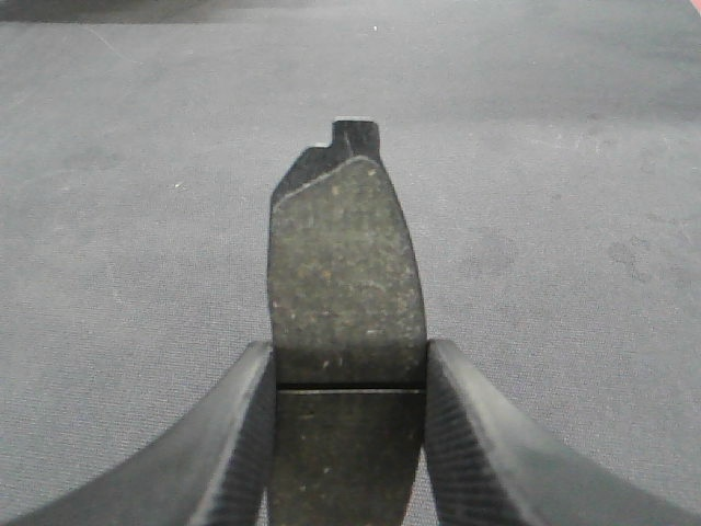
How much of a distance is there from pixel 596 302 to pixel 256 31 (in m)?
0.643

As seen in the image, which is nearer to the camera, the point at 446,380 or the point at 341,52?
the point at 446,380

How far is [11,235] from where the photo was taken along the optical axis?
0.509 m

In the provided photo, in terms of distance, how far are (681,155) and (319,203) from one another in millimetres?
519

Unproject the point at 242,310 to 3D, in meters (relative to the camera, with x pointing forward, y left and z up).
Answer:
(0.421, 0.084, -0.051)

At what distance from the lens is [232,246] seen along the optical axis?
47.6 cm

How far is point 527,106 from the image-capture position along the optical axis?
611mm

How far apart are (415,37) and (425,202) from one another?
0.369m

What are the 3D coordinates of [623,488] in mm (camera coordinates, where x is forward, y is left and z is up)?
(69, -35, -31)

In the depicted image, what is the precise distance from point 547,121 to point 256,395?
1.846 ft

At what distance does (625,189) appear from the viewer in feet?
1.622

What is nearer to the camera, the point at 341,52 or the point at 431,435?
the point at 431,435

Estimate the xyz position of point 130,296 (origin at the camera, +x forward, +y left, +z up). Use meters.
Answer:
(0.441, 0.179, -0.042)

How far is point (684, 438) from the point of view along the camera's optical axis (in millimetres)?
324

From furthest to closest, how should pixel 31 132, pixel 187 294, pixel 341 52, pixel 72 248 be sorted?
pixel 341 52, pixel 31 132, pixel 72 248, pixel 187 294

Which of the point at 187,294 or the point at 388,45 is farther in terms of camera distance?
the point at 388,45

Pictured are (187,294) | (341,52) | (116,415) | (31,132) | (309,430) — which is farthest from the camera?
(341,52)

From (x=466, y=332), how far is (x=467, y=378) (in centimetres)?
29.8

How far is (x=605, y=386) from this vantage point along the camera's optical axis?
0.353 meters

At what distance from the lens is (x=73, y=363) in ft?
1.303

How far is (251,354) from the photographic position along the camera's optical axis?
0.117 meters

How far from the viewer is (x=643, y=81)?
2.071 feet

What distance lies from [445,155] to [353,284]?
449 millimetres
